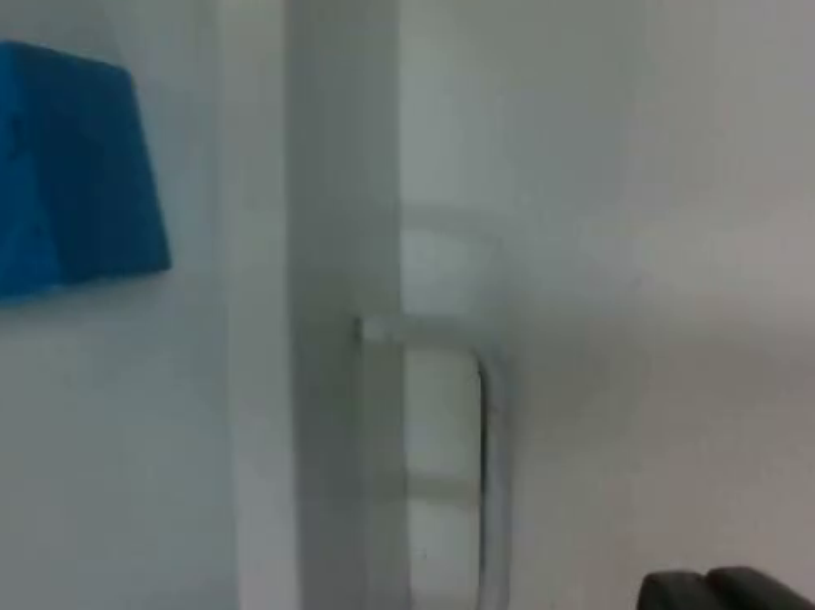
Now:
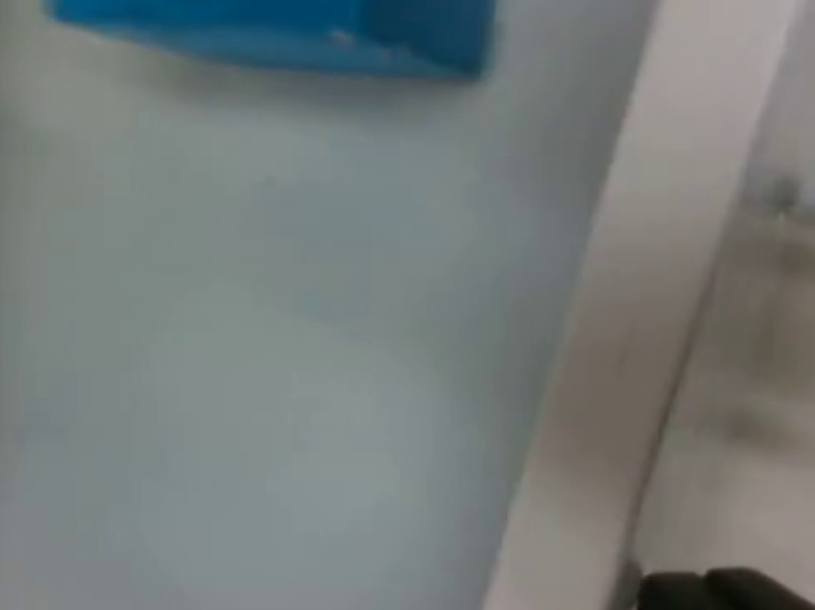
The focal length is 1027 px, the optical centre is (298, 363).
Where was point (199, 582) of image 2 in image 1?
out of view
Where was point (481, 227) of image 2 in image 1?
[136, 412]
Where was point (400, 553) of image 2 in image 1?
out of view
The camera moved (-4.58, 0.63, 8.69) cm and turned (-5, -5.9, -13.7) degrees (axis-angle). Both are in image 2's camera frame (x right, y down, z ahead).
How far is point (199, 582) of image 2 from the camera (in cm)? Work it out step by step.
In image 1: out of view, so can't triangulate
Estimated depth ≈ 22.4 cm
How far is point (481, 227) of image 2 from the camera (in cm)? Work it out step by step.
In image 1: (136, 412)
Lens distortion: small
Without the rotation = (136, 412) rotated by (5, 5.9, 13.7) degrees = (246, 296)
Disparity in x = 246 - 481 = -235 px
Pixels from centre = 246 - 298 = -52 px
Depth = (focal length · move right - pixels from centre · move ahead) / disparity = (1027 · (-4.58) - (-52) · 8.69) / (-235) = (-4703.66 - (-451.88)) / (-235) = -4251.78 / (-235) = 18.1 cm
